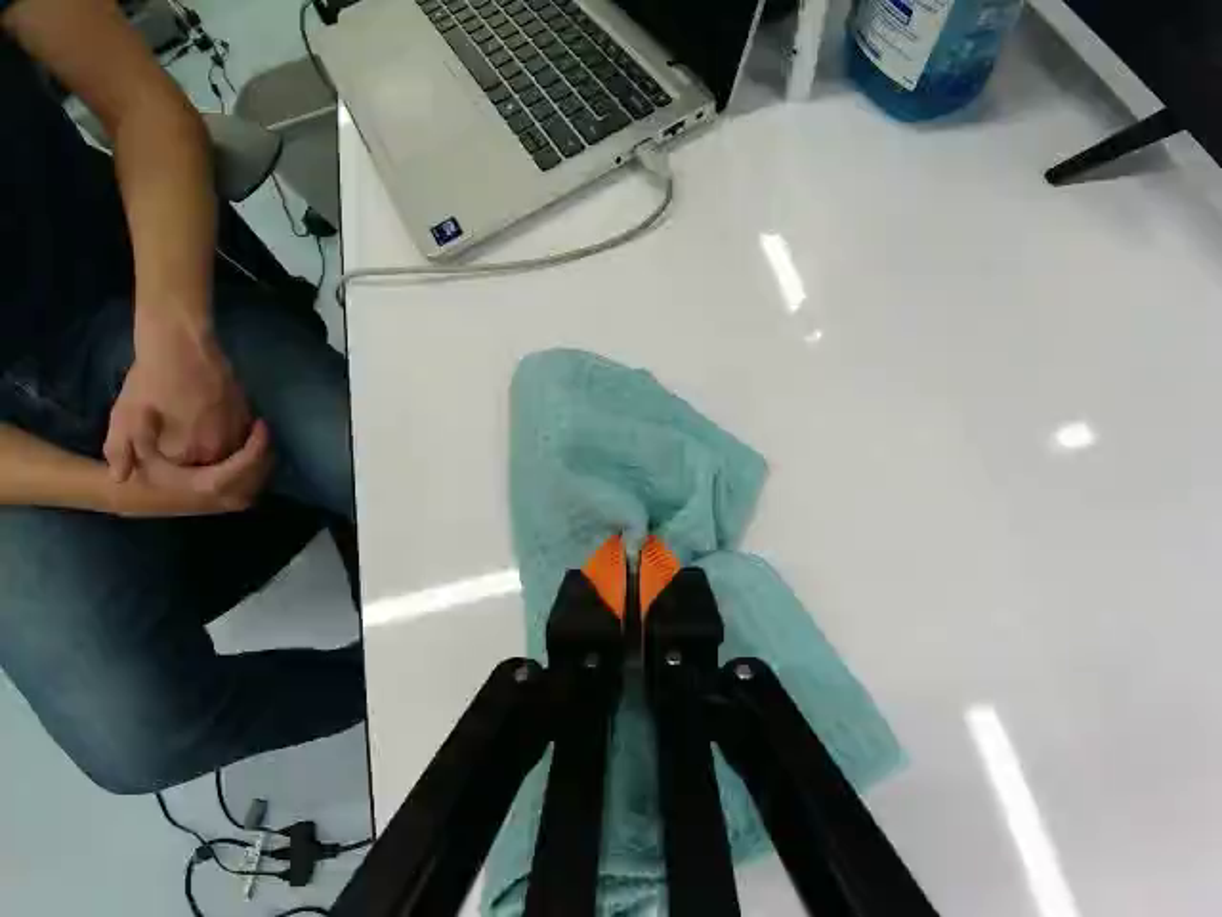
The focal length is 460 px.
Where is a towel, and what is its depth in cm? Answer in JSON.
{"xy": [613, 457], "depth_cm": 20.9}
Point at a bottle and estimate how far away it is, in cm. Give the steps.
Location: (923, 56)
Opposite edges: (848, 61), (993, 61)
Size in pixels = 993 - 848 = 145 px
Real size ~ 8.5 cm
Distance = focal length * real size / size in pixels = 460 * 8.5 / 145 = 27.0 cm
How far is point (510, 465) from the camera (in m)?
0.24
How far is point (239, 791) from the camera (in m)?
0.95
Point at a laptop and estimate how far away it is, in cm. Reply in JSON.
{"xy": [493, 106], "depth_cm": 32.8}
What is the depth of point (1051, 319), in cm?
23.9
